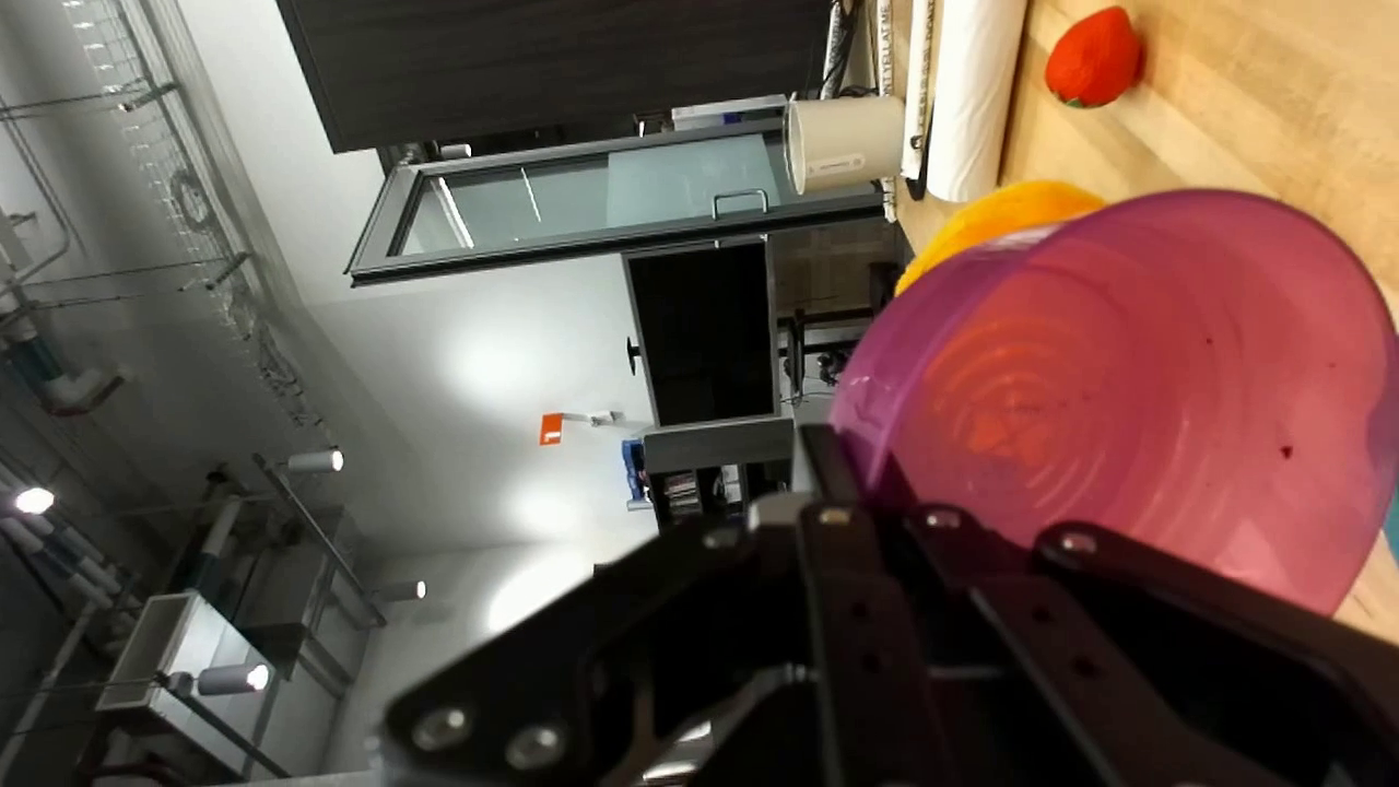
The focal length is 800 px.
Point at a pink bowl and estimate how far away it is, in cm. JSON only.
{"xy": [1124, 375], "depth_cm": 18.7}
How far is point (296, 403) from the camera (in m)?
4.89
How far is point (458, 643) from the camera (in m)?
5.80
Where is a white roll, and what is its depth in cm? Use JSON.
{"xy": [978, 47], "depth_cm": 54.3}
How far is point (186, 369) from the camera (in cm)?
457.3
